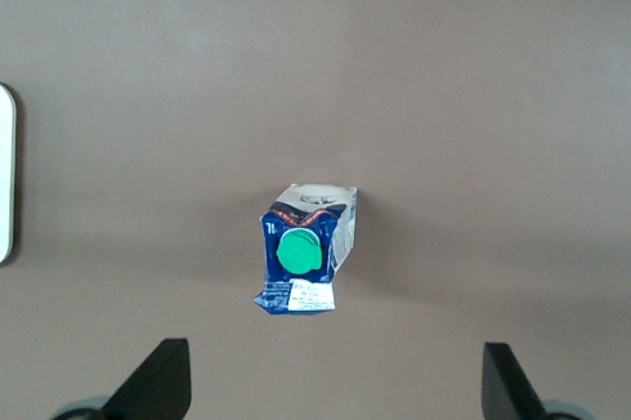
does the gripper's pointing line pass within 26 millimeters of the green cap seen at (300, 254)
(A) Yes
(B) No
(B) No
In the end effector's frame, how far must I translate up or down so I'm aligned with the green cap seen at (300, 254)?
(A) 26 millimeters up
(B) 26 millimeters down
(B) 26 millimeters down
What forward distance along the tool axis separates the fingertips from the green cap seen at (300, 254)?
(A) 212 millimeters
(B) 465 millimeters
(A) 212 millimeters
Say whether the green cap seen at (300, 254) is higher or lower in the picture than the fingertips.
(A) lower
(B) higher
(B) higher
